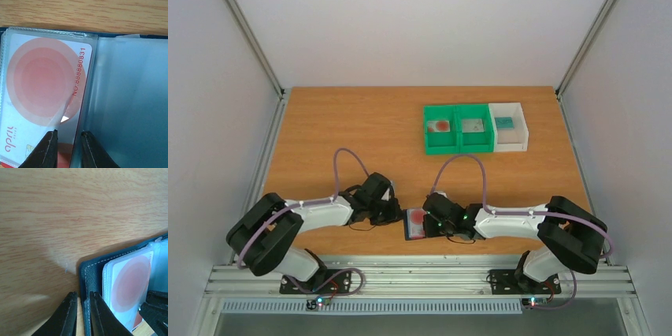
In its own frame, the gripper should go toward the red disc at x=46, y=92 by 0.5 in to the left and 1.0 in up.
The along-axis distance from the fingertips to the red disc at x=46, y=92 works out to 0.5 in.
